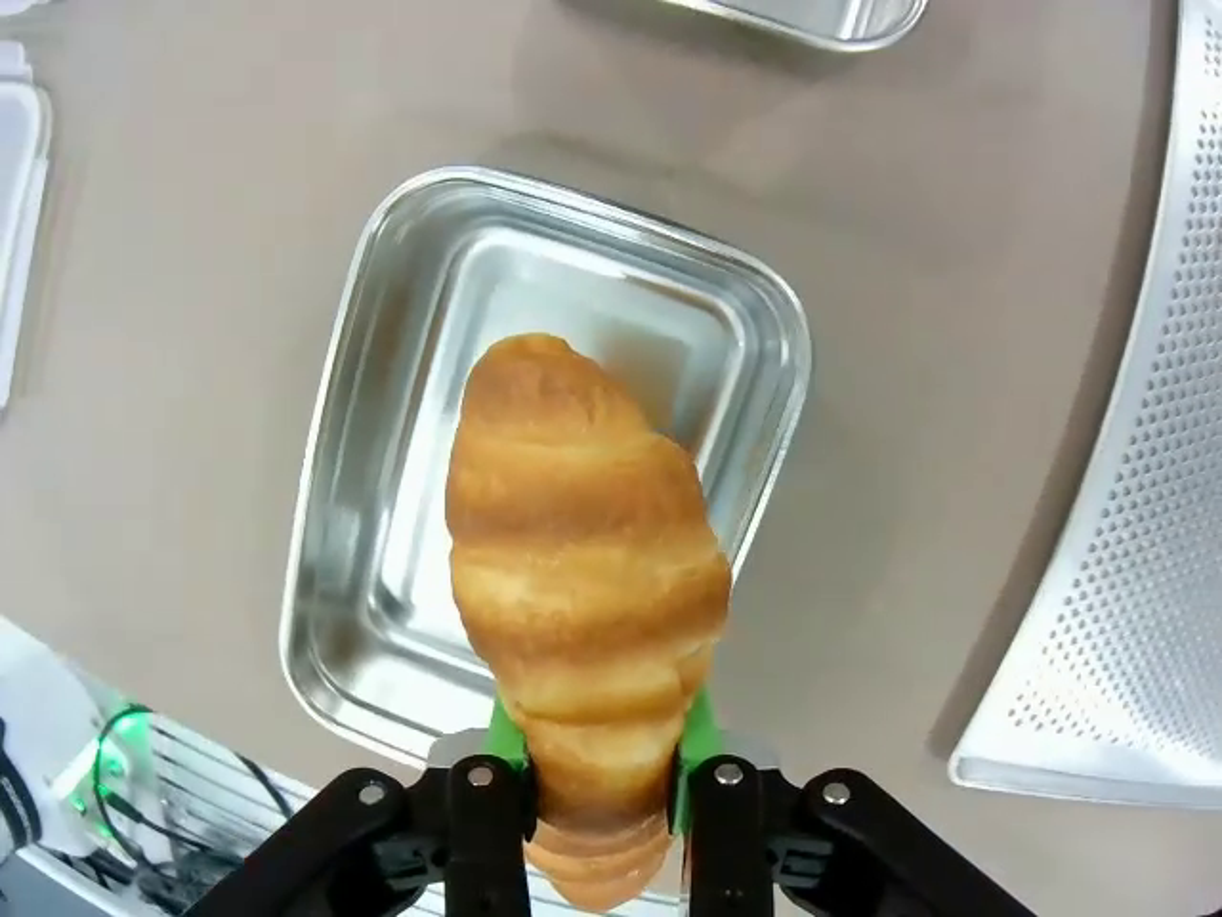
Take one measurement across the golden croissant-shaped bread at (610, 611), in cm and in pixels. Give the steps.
Real span ≈ 4.4 cm
Edge pixels: (472, 645), (730, 582)
Apparent span = sqrt((730 - 472)^2 + (645 - 582)^2) = 266 px
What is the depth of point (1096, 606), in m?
0.24
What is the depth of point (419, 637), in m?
0.26
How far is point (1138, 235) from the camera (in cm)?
20.1
